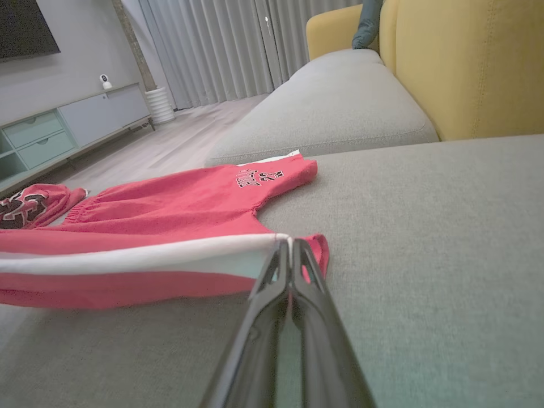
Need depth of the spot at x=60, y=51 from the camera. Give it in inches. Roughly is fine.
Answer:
approximately 104 inches
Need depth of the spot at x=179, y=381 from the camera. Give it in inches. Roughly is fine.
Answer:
approximately 7 inches
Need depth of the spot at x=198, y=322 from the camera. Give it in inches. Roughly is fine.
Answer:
approximately 8 inches
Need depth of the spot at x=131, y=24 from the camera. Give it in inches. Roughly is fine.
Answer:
approximately 132 inches
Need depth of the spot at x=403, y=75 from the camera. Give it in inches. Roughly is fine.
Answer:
approximately 44 inches
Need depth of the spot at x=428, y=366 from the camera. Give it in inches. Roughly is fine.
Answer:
approximately 5 inches
